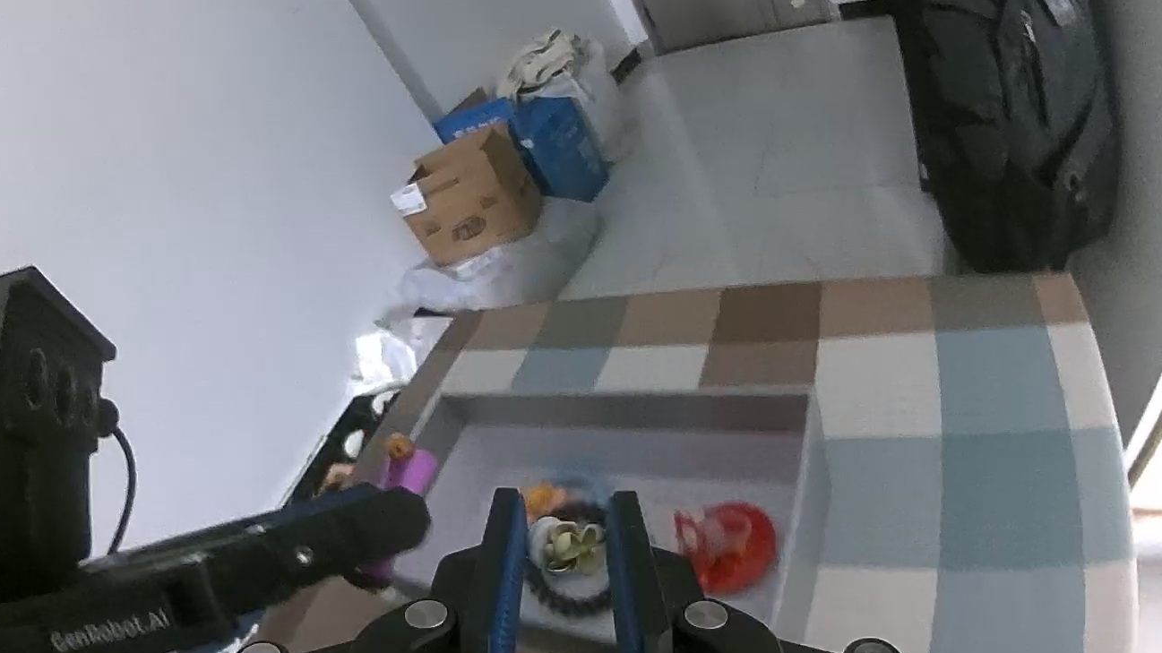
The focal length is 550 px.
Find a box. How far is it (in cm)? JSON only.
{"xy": [470, 195], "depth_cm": 112.4}
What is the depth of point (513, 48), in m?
1.585
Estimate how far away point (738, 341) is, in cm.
29.5
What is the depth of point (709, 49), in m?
2.051
